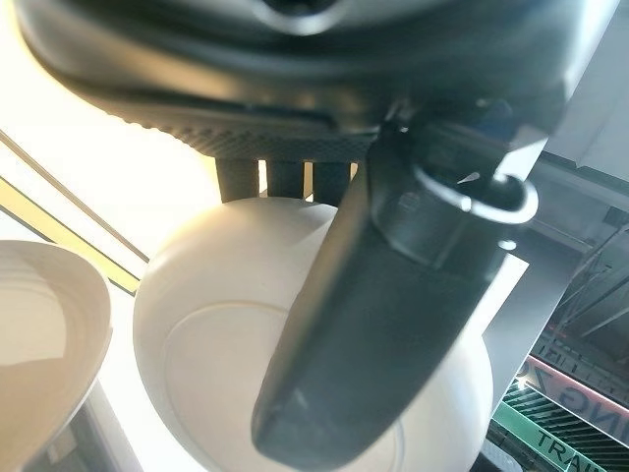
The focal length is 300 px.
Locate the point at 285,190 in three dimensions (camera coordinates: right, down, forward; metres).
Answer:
(-0.015, -0.021, 0.107)

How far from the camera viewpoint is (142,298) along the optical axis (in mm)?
99

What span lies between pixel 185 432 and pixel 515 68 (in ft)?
0.47

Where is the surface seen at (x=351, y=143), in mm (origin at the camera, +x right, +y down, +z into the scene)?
(5, -22, 61)

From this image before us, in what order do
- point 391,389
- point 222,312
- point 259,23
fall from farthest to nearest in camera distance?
1. point 222,312
2. point 391,389
3. point 259,23

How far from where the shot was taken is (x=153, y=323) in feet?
0.32

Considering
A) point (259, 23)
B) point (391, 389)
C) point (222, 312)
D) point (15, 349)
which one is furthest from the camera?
point (15, 349)

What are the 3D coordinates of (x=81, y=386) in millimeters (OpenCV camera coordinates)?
(-141, 79, 169)

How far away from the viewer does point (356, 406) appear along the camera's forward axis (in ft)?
0.23

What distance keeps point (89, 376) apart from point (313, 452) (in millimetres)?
165

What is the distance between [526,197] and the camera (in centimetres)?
5.5

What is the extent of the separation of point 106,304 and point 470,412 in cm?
22.7

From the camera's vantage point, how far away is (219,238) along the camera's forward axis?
88 millimetres

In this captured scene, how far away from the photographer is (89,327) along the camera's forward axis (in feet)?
0.64

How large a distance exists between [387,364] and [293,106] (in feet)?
0.18

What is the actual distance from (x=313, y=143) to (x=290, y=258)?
31 millimetres

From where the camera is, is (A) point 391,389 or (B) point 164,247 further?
(B) point 164,247

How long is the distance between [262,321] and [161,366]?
0.152 feet

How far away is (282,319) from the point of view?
84 millimetres

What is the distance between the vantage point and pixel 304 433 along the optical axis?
0.248ft

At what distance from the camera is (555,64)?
43 millimetres
